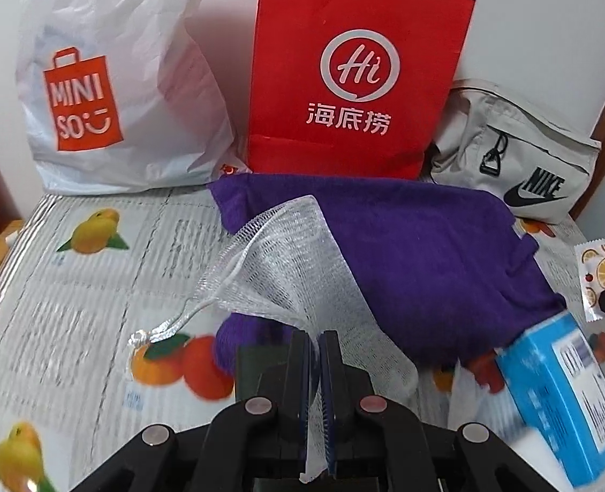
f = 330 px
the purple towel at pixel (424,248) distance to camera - 13.9 inches
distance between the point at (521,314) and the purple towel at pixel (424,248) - 5.3 inches
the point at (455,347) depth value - 9.3 inches
